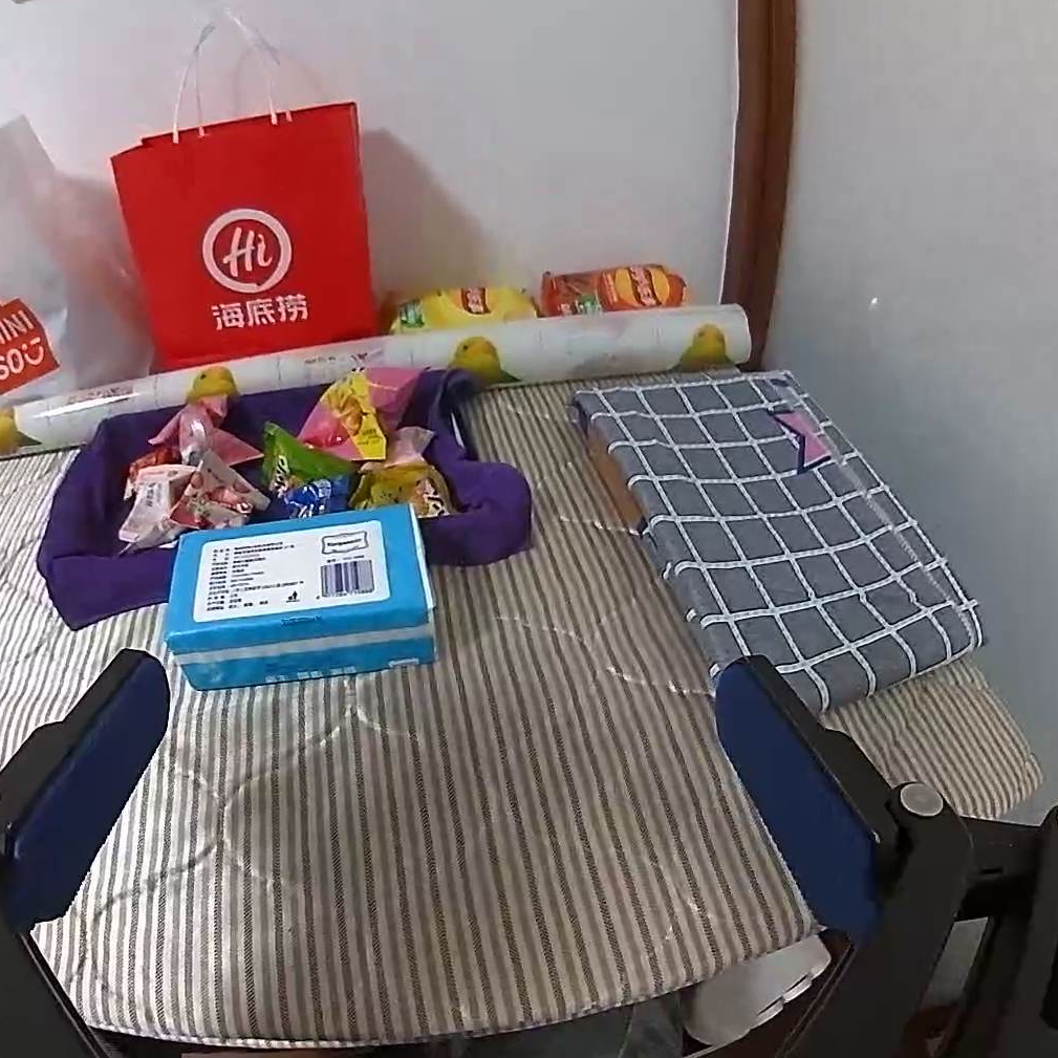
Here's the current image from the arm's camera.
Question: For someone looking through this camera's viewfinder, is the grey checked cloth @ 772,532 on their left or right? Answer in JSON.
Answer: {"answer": "right"}

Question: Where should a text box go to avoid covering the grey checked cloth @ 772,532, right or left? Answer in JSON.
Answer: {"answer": "left"}

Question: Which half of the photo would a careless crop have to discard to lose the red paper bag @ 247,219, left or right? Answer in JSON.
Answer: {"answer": "left"}

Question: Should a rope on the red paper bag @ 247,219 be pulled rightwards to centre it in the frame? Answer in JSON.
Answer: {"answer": "yes"}

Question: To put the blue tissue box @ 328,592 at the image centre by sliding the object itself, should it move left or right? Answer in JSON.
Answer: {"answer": "right"}

